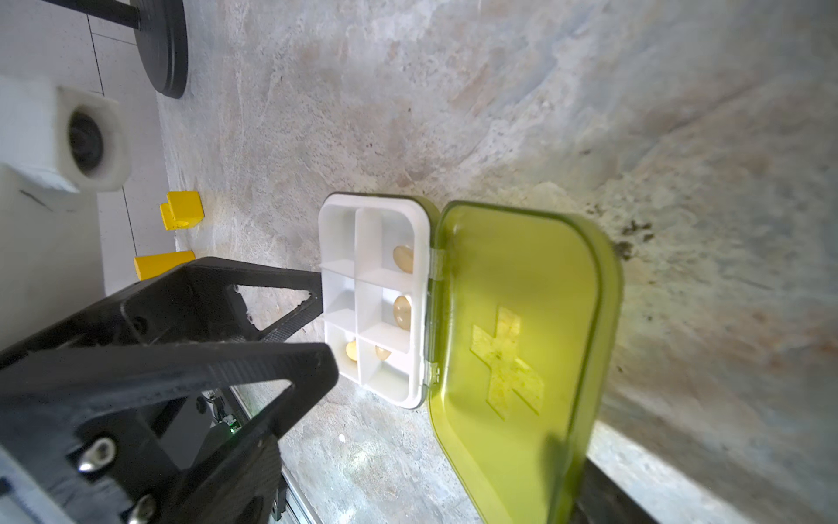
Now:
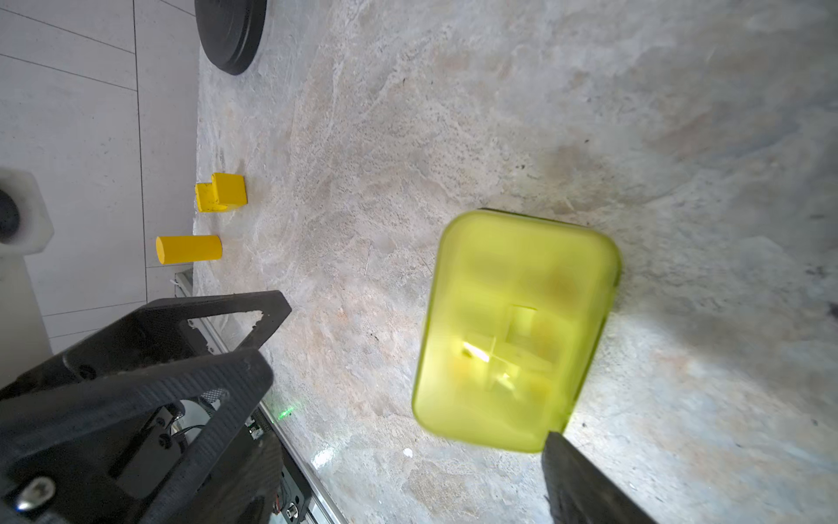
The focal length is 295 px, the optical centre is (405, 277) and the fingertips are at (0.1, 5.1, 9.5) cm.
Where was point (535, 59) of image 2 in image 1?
[362, 37]
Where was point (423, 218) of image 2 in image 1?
[314, 209]
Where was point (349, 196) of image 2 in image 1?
[265, 197]
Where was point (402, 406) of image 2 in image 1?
[331, 393]
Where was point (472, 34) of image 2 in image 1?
[317, 23]
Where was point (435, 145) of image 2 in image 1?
[311, 136]
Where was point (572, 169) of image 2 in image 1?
[404, 139]
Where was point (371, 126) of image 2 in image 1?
[268, 127]
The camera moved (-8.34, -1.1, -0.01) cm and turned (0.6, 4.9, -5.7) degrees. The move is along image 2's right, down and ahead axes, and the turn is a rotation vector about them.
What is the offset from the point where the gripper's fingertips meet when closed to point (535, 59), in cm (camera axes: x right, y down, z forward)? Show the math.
Same point in image 1: (362, 37)
Lens distortion: small
With the camera's turn undone = (362, 37) rotated by (-0.6, -4.9, 5.7) degrees = (361, 35)
Parallax in x = 361 − 535 = -174 px
Pixels from centre = 361 − 405 = -44 px
Depth = (focal length × move right − pixels from centre × move ahead) / parallax = (295 × (-8.34) − (-44) × (-0.01)) / (-174) = (-2460.3 − 0.44) / (-174) = -2460.74 / (-174) = 14.1 cm
Right of the camera ≈ 6.2 cm
Down from the camera ≈ -9.7 cm
From the fingertips = (right, down, depth) − fingertips = (6.2, -9.7, 14.1) − (0.1, 5.1, 9.5) = (6.1, -14.8, 4.6) cm
Between the fingers? no
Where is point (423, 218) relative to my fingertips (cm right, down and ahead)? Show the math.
Same point in image 1: (314, 209)
Lens distortion: small
With the camera's turn undone = (314, 209) rotated by (-0.6, -4.9, 5.7) degrees = (293, 200)
Parallax in x = 293 − 423 = -130 px
Pixels from centre = 293 − 405 = -112 px
Depth = (focal length × move right − pixels from centre × move ahead) / parallax = (295 × (-8.34) − (-112) × (-0.01)) / (-130) = (-2460.3 − 1.12) / (-130) = -2461.42 / (-130) = 18.9 cm
Right of the camera ≈ 1.1 cm
Down from the camera ≈ -3.5 cm
From the fingertips = (right, down, depth) − fingertips = (1.1, -3.5, 18.9) − (0.1, 5.1, 9.5) = (1.0, -8.6, 9.4) cm
Between the fingers? no
